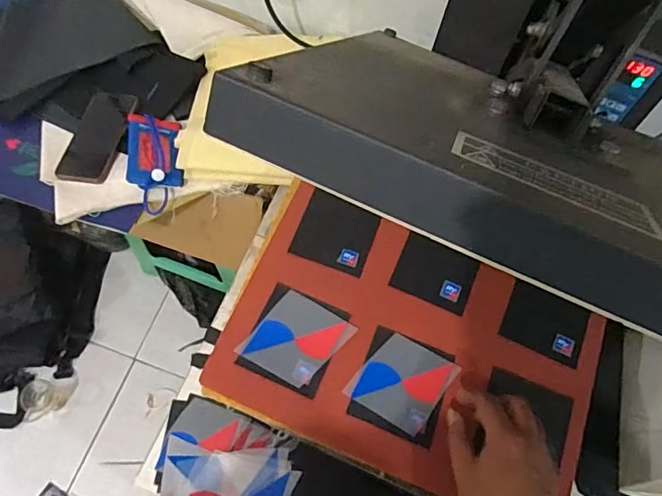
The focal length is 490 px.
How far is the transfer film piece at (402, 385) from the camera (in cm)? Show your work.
Edges: (365, 362), (436, 406)
Actual size: about 8.8 cm
Size in pixels = sqrt((436 - 365)^2 + (406 - 362)^2) = 84 px
Depth = focal length * actual size / size in pixels = 490 * 8.8 / 84 = 51.3 cm
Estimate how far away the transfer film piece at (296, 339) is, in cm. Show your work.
Edges: (325, 307), (267, 372)
Actual size: about 9.4 cm
Size in pixels = sqrt((325 - 267)^2 + (372 - 307)^2) = 87 px
Depth = focal length * actual size / size in pixels = 490 * 9.4 / 87 = 52.9 cm
